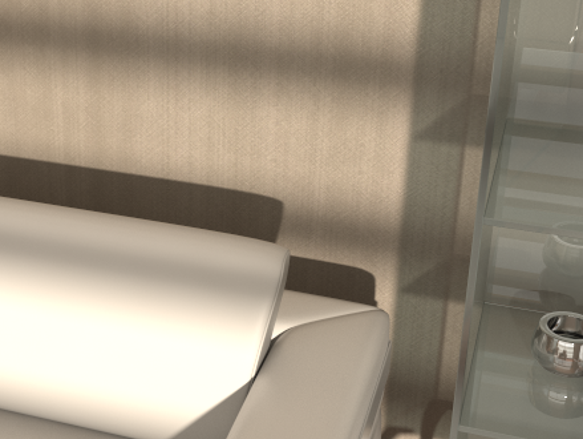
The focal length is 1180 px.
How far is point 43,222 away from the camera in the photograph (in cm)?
197

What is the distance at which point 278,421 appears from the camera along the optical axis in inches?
69.8

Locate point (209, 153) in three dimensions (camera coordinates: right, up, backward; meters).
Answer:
(-0.16, 0.13, -2.30)

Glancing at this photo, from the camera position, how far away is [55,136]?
237 cm

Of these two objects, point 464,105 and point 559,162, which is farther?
point 464,105

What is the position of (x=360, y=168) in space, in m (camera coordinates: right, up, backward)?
(0.13, 0.10, -2.24)

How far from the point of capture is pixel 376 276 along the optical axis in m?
2.33

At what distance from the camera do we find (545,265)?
1.93 meters

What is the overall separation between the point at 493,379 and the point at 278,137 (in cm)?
69

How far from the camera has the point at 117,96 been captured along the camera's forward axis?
230 cm

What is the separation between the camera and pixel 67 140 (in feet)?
7.78

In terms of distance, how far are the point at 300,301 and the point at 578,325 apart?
478 millimetres

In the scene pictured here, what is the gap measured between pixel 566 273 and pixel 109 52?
37.1 inches

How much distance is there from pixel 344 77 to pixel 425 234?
0.34m

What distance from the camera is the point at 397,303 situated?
235cm

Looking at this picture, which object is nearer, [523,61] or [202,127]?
[523,61]

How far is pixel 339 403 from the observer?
182cm

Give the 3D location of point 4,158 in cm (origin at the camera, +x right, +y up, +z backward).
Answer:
(-60, 13, -243)

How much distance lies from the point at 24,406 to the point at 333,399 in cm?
56

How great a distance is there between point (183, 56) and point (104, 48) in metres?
0.16

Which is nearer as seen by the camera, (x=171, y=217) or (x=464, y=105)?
(x=464, y=105)

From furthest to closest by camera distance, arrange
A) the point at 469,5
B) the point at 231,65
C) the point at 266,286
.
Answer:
the point at 231,65, the point at 469,5, the point at 266,286

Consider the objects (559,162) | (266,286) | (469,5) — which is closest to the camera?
(559,162)
